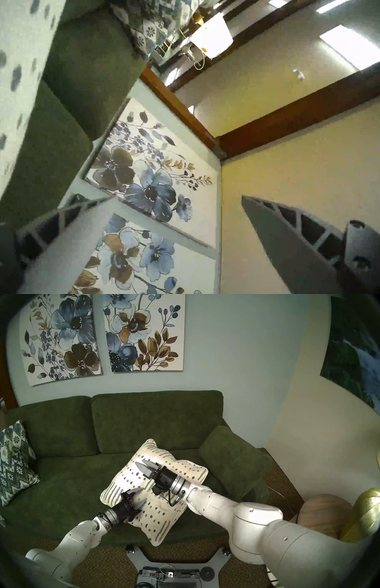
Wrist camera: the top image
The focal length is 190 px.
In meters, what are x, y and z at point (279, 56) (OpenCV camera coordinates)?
(1.574, -1.596, 3.146)

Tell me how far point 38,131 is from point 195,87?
452.9cm

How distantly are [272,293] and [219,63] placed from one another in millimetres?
4794

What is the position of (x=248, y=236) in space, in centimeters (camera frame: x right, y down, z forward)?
(53.3, 80.8, 164.8)

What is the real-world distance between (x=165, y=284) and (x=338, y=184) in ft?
4.94

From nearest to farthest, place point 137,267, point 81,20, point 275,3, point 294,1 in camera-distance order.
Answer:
1. point 81,20
2. point 137,267
3. point 294,1
4. point 275,3

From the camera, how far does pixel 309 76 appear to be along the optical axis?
2.38 metres

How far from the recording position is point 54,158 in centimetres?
53.5

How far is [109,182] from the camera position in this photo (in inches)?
41.82

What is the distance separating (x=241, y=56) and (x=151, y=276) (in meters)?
4.38

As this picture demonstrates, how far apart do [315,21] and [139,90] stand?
3.58m

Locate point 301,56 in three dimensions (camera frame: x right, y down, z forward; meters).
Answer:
(1.743, -1.408, 2.729)

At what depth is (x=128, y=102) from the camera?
1480 mm

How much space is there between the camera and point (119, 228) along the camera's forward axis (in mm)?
998

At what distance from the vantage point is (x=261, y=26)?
4150 millimetres

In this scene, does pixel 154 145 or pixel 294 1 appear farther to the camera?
pixel 294 1

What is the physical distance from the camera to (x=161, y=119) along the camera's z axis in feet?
5.79

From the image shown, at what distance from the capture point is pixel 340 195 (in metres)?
1.36

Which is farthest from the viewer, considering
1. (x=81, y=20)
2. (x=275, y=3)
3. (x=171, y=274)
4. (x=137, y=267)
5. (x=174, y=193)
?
(x=275, y=3)

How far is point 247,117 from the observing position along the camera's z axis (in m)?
2.73

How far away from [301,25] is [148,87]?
342.7cm

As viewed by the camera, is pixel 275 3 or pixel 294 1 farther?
pixel 275 3

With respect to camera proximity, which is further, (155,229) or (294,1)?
(294,1)
